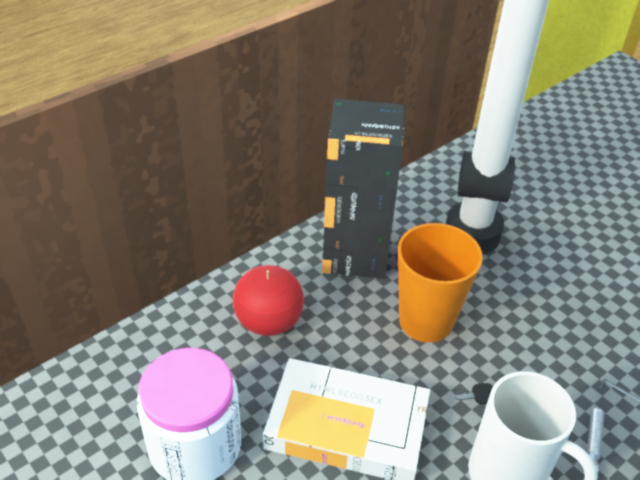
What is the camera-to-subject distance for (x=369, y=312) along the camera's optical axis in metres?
0.868

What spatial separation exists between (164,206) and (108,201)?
0.102 meters

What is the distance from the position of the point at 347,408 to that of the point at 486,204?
11.86 inches

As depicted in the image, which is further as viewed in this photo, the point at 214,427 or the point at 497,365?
the point at 497,365

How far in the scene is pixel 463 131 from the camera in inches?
64.63

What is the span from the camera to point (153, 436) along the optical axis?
2.181ft

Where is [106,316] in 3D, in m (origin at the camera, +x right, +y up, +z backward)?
(-0.339, -0.122, -1.231)

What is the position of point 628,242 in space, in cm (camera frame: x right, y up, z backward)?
(38.3, -0.3, -96.2)

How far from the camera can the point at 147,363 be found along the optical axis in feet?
2.653

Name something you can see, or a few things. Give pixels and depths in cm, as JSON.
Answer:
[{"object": "key", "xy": [478, 393], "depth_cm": 79.1}]

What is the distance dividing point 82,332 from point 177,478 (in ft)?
1.882

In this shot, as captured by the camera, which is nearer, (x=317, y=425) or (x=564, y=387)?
(x=317, y=425)

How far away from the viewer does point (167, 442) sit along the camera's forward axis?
659 millimetres

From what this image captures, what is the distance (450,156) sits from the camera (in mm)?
1073

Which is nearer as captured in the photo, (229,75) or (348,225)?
(348,225)

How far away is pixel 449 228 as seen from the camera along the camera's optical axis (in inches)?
31.97

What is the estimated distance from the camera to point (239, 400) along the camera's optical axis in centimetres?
78.0

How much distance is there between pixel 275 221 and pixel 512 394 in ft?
2.457
